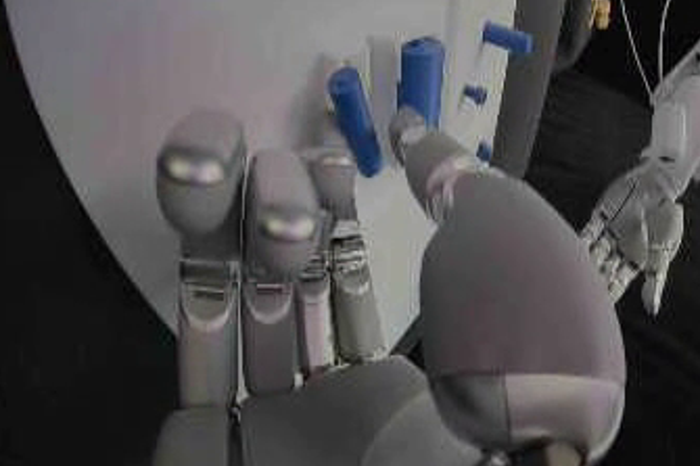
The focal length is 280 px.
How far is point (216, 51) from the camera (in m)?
0.087
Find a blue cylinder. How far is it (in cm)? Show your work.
Position in the image: (347, 92)
Endpoints: (340, 70), (370, 176)
Size in the image = sqrt((370 - 340)^2 + (176 - 70)^2) = 110 px
Physical size: about 5.0 cm
Distance = focal length * physical size / size in the image = 280 * 5.0 / 110 = 12.7 cm
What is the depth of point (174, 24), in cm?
7.2
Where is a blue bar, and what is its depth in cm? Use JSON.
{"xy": [510, 40], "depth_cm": 20.1}
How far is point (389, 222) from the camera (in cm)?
22.4
